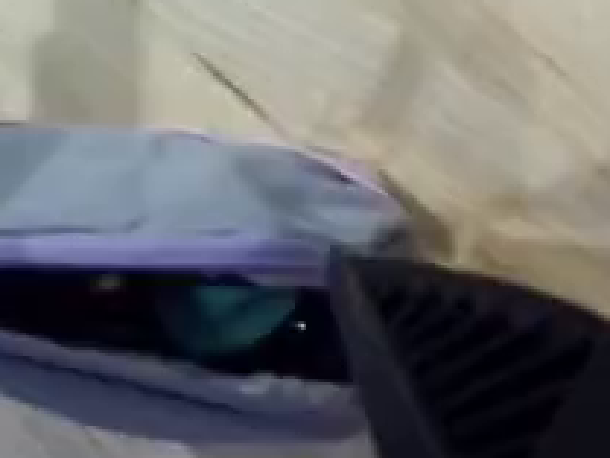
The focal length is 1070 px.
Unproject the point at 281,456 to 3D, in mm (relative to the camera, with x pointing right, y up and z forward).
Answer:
(-8, -71, 343)

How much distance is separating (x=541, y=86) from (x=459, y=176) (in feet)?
0.111

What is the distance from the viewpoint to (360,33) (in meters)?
0.333

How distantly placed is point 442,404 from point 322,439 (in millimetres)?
182

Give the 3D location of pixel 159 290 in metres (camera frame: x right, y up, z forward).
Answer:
(-0.038, -0.016, 0.280)

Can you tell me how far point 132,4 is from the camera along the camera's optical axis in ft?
1.139

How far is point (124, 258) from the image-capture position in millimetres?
243

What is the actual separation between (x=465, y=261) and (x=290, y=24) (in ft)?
0.291

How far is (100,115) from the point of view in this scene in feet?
1.150

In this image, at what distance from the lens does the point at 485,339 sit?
0.532 feet

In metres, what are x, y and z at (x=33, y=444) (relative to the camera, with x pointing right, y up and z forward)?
(-0.093, -0.075, 0.361)

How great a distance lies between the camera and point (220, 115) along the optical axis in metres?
0.341

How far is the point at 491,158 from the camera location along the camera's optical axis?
32.7cm

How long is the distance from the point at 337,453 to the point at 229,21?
139 mm

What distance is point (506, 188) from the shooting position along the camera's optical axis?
0.327 meters

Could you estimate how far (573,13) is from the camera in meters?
0.321
